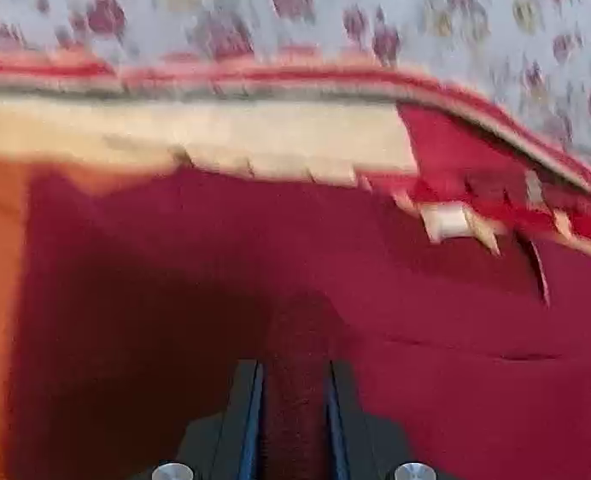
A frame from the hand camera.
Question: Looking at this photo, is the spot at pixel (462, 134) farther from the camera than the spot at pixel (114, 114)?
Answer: Yes

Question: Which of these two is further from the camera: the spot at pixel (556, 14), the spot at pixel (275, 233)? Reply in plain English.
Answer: Out of the spot at pixel (556, 14) and the spot at pixel (275, 233), the one further from the camera is the spot at pixel (556, 14).

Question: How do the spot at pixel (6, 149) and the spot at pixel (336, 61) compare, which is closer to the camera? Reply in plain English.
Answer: From the camera's viewpoint, the closer of the spot at pixel (6, 149) and the spot at pixel (336, 61) is the spot at pixel (6, 149).

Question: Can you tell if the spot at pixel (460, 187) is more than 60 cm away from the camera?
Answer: No

